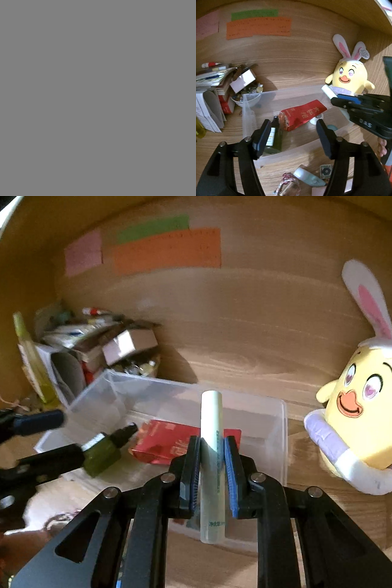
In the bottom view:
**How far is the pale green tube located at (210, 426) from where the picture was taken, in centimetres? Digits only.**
12.1

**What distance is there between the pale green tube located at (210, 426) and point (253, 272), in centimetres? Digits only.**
21.4

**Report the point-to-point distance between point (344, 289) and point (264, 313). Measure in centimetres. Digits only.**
12.8

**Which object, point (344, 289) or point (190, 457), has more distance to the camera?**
point (344, 289)

